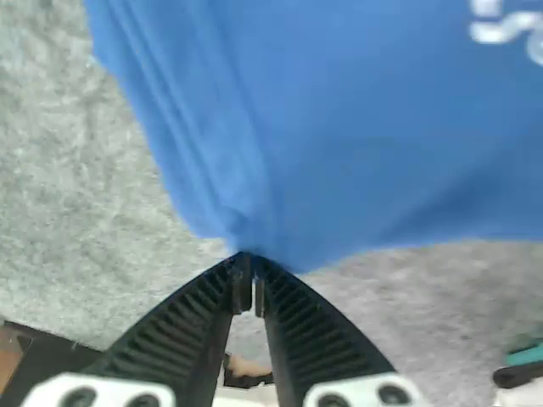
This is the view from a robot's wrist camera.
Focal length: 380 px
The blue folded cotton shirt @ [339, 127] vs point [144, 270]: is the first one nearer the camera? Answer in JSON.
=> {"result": true}
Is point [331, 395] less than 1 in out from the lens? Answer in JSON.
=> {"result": false}
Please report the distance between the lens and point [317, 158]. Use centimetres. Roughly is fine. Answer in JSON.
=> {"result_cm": 14}
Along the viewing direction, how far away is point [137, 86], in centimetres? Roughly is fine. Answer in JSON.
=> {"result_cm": 13}
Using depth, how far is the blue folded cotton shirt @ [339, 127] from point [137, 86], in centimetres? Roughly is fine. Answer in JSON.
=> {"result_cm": 7}
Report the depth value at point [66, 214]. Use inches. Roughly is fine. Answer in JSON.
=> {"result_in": 7}
